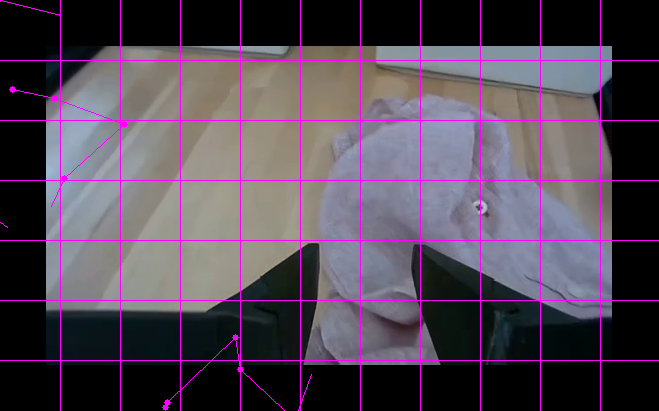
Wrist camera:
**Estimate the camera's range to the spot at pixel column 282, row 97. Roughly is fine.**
The spot at pixel column 282, row 97 has a depth from the camera of 38 cm.

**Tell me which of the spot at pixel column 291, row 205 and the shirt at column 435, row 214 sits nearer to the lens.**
Out of the spot at pixel column 291, row 205 and the shirt at column 435, row 214, closest to the camera is the shirt at column 435, row 214.

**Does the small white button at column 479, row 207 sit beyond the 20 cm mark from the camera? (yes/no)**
Yes.

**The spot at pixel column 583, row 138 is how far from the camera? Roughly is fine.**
From where the picture was taken, the spot at pixel column 583, row 138 is about 33 cm away.

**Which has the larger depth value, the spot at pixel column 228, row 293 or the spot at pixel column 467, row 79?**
Between the spot at pixel column 228, row 293 and the spot at pixel column 467, row 79, the greater distance from the camera belongs to the spot at pixel column 467, row 79.

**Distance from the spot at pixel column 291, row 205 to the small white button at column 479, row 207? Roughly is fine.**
distance from the small white button at column 479, row 207 to the spot at pixel column 291, row 205 is roughly 18 cm

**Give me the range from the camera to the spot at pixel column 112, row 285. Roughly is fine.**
The z-distance from the camera to the spot at pixel column 112, row 285 is 26 cm.

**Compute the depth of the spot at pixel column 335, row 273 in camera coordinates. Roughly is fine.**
From the viewpoint of this photo, the spot at pixel column 335, row 273 is 23 cm away.

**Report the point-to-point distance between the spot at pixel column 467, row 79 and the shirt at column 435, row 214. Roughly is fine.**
The spot at pixel column 467, row 79 and the shirt at column 435, row 214 are 26 cm apart.

